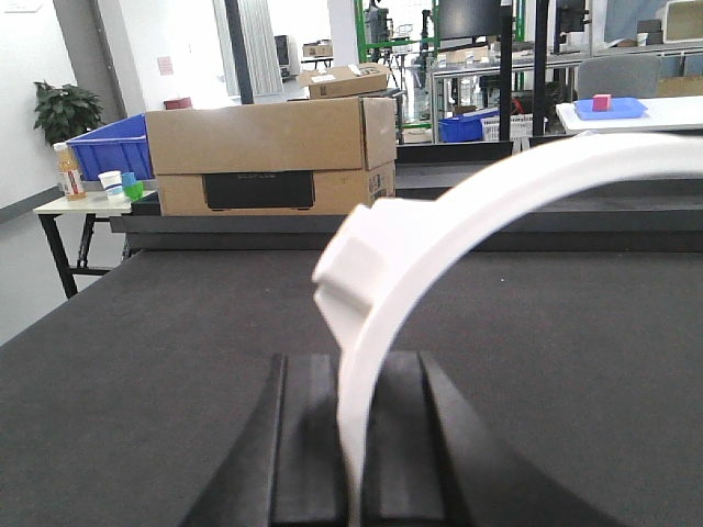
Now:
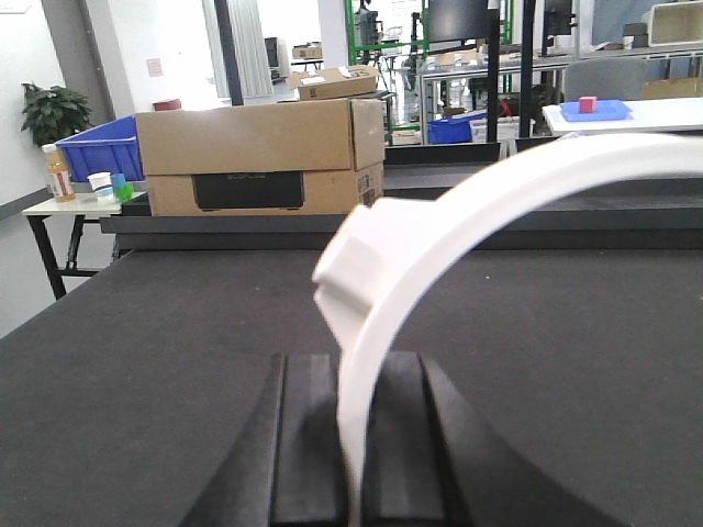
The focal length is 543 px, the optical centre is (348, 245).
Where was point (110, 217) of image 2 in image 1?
[120, 217]
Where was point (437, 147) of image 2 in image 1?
[448, 146]
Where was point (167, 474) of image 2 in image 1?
[176, 481]
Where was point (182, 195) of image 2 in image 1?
[192, 195]
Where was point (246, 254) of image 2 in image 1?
[256, 254]
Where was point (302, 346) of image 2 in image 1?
[313, 349]
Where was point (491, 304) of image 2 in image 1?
[506, 307]
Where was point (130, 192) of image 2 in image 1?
[140, 191]
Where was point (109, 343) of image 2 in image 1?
[118, 344]
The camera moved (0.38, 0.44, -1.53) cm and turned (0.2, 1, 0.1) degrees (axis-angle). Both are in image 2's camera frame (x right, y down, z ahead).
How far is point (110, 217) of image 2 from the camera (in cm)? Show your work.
Same point in image 1: (120, 217)
Lens distortion: small
Corrected for the turn = (120, 217) rotated by (-0.2, -1, -0.1) degrees = (109, 219)
Parallax in y = 219 - 217 = 2 px, too small to triangulate
Estimated depth ≈ 116.8 cm
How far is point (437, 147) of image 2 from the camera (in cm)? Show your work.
Same point in image 1: (448, 146)
Lens distortion: small
Corrected for the turn = (448, 146) rotated by (-0.2, -1, -0.1) degrees = (438, 148)
Parallax in x = 438 - 437 = 1 px, too small to triangulate
Estimated depth ≈ 160.2 cm
